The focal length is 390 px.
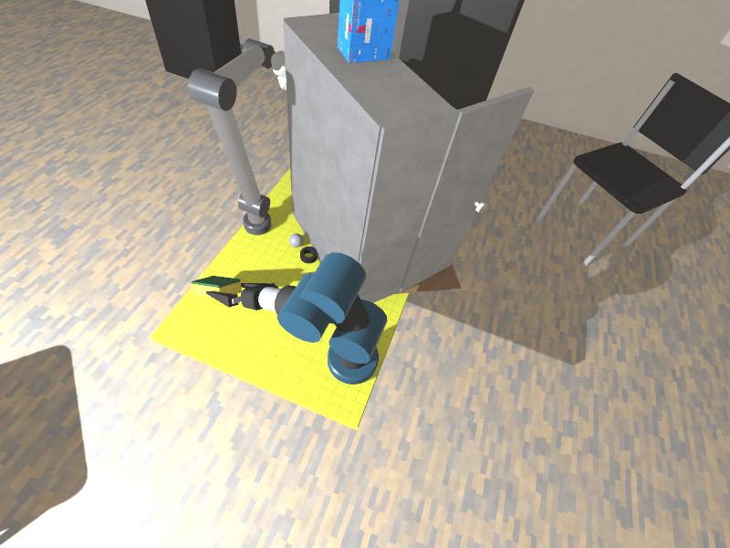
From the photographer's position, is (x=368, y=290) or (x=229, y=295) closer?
(x=229, y=295)

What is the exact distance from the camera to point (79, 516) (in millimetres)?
1283

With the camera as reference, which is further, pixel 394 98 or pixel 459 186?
pixel 459 186

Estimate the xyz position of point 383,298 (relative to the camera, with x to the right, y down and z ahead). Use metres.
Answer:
(0.054, 0.070, 1.119)

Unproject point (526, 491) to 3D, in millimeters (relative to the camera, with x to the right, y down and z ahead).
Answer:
(618, 830, 1484)

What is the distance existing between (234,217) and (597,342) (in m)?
1.986

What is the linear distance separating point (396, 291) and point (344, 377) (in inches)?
12.26

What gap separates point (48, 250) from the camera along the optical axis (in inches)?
73.70

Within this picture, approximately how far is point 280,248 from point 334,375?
0.438 meters

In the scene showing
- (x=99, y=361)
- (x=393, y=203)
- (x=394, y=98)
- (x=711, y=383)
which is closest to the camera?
(x=394, y=98)

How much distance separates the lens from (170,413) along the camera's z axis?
150.3cm

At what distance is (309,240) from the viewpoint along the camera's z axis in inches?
47.46

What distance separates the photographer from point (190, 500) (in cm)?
134.3

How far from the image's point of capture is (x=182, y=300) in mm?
1041

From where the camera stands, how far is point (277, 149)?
2.523 metres

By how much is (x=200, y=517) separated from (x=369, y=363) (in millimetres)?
905

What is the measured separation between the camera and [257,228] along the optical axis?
1180 mm
